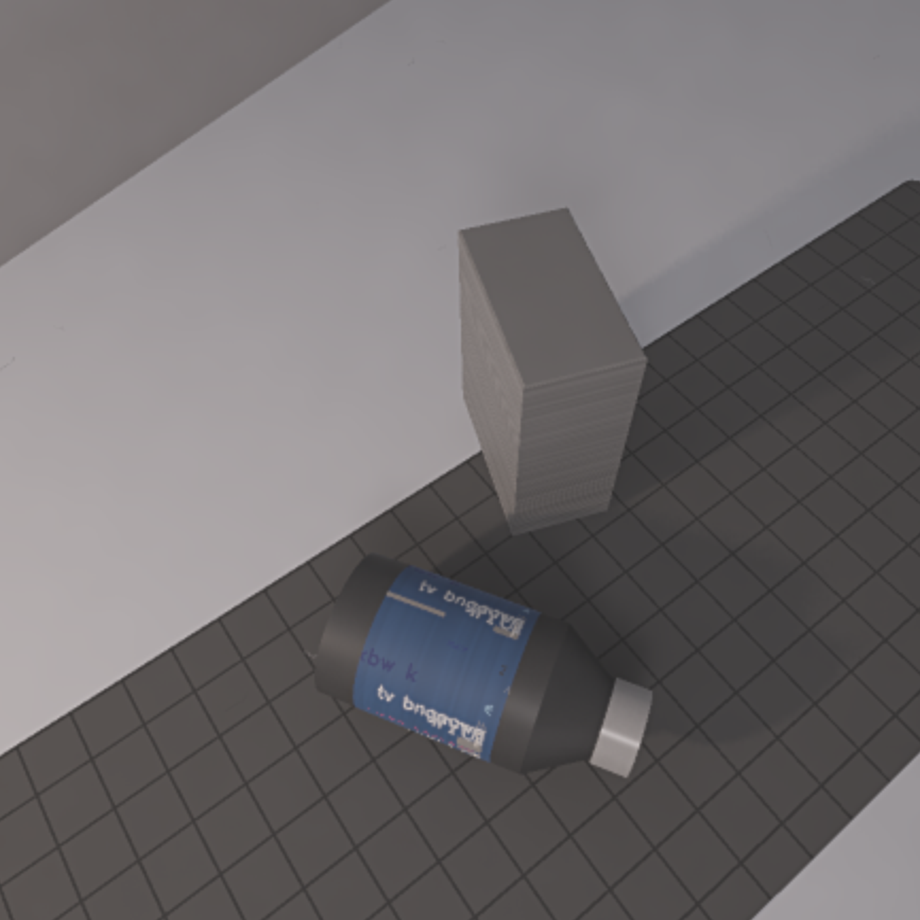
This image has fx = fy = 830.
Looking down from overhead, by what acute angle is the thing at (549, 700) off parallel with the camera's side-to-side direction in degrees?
22
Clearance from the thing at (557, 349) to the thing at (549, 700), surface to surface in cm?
4.0
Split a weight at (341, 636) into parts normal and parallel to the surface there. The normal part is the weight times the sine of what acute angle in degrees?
61
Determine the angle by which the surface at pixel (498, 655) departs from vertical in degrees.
89
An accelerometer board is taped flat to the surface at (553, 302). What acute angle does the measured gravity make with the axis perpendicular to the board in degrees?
0
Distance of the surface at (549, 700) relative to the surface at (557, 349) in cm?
11.5
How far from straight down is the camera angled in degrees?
32
